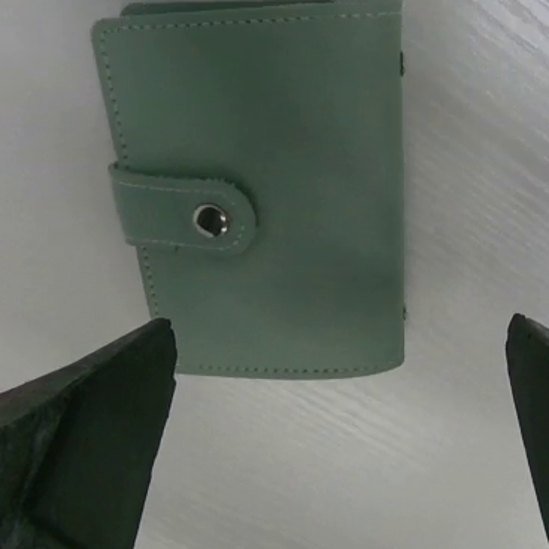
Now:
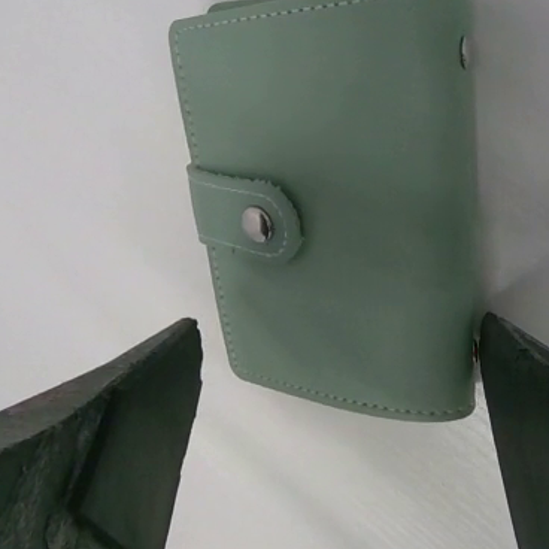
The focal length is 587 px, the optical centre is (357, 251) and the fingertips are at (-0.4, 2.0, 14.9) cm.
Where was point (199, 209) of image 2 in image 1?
[127, 210]
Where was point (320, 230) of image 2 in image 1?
[272, 223]
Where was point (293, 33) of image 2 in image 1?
[239, 42]
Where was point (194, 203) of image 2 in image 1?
[120, 204]
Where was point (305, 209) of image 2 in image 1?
[259, 204]
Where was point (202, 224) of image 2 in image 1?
[131, 225]
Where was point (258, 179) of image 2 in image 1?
[210, 178]
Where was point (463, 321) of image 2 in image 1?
[398, 290]
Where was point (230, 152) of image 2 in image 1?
[168, 153]
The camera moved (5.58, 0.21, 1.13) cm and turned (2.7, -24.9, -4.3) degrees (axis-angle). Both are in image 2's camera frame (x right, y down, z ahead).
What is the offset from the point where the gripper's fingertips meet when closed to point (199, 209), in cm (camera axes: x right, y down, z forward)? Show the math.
In image 1: (127, 210)
Lens distortion: small
With the camera's turn undone = (127, 210) rotated by (-2.7, 24.9, 4.3) degrees = (395, 233)
Shift in x = 395 - 199 = 196 px
Pixels from centre = 395 - 357 = 38 px
Depth = (focal length · move right - pixels from centre · move ahead) / shift = (587 · 5.58 - 38 · 1.13) / 196 = (3275.46 - 42.94) / 196 = 3232.52 / 196 = 16.5 cm
Right of the camera = (x - centre x) · depth / focal length = (199 - 357) · 16.5 / 587 = -4.4 cm
Down from the camera = (y - centre y) · depth / focal length = (209 - 251) · 16.5 / 587 = -1.2 cm
Offset = (right, down, depth) - fingertips = (-4.4, -1.2, 16.5) - (-0.4, 2.0, 14.9) = (-4.0, -3.2, 1.6) cm
Would the fingertips close on that exact spot? no
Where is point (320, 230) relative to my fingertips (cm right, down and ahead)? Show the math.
In image 1: (272, 223)
Lens distortion: small
With the camera's turn undone = (272, 223) rotated by (-2.7, 24.9, 4.3) degrees = (534, 254)
Shift in x = 534 - 320 = 214 px
Pixels from centre = 534 - 357 = 177 px
Depth = (focal length · move right - pixels from centre · move ahead) / shift = (587 · 5.58 - 177 · 1.13) / 214 = (3275.46 - 200.01) / 214 = 3075.45 / 214 = 14.4 cm
Right of the camera = (x - centre x) · depth / focal length = (320 - 357) · 14.4 / 587 = -0.9 cm
Down from the camera = (y - centre y) · depth / focal length = (230 - 251) · 14.4 / 587 = -0.5 cm
Offset = (right, down, depth) - fingertips = (-0.9, -0.5, 14.4) - (-0.4, 2.0, 14.9) = (-0.5, -2.5, -0.5) cm
Would the fingertips close on that exact spot? no
